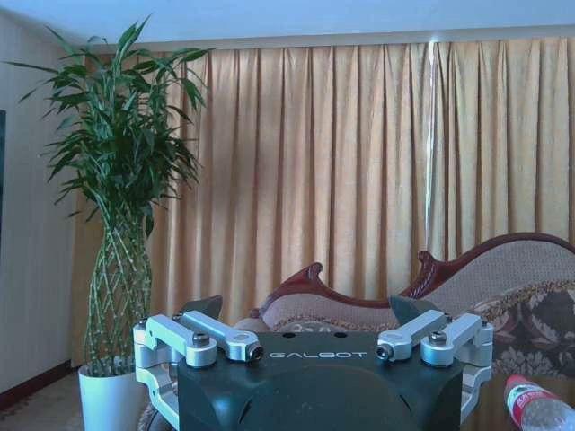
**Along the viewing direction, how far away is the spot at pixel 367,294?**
Maybe 2343 millimeters.

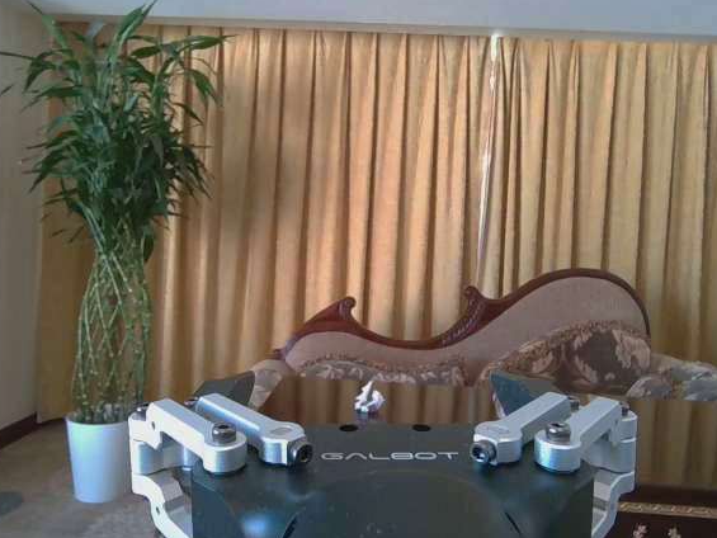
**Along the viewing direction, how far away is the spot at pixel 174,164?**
Maybe 2171 millimeters.

